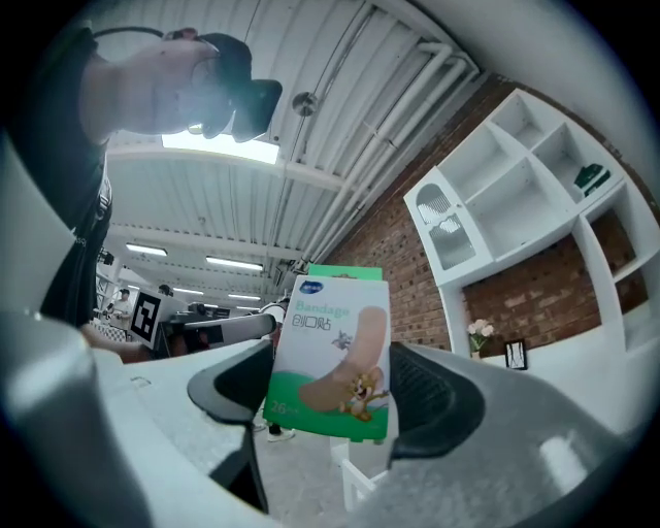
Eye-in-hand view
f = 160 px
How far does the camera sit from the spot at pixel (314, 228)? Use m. approx. 2.777 m
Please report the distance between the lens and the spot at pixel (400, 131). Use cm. approx. 105.7 cm
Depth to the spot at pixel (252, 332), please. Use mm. approx. 152 mm
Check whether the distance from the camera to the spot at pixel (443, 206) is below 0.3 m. no
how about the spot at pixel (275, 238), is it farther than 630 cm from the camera no
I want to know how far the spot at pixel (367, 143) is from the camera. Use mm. approx. 1461 mm
